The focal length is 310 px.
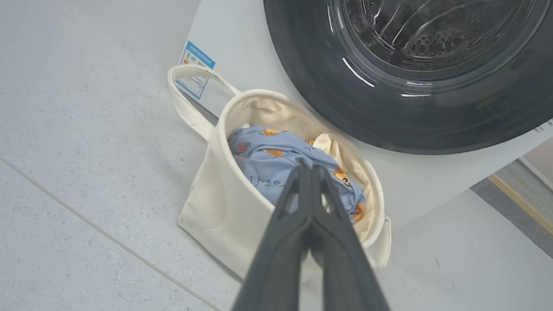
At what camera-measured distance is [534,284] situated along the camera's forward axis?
3.441ft

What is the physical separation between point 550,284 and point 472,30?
1.299 metres

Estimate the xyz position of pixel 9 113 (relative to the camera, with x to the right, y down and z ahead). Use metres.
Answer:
(-0.448, -0.071, 0.559)

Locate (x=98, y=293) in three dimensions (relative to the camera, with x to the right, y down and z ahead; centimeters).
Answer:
(-24.5, 19.3, 46.5)

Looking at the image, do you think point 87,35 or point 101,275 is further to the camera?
point 87,35

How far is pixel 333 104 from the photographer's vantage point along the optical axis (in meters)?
0.522

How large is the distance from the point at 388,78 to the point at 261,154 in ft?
0.810

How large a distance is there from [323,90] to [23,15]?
26.58 inches

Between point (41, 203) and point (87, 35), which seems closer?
point (41, 203)

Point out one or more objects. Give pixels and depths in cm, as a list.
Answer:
- bare perforated drum (439, 35): 44.3 cm

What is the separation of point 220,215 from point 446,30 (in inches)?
17.88

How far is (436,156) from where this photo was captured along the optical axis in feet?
1.752

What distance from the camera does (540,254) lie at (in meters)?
1.217

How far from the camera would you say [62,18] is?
0.745 m

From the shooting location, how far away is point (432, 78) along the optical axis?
1.529 ft

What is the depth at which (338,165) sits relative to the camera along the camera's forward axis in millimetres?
528

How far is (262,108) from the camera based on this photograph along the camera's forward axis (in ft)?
1.907
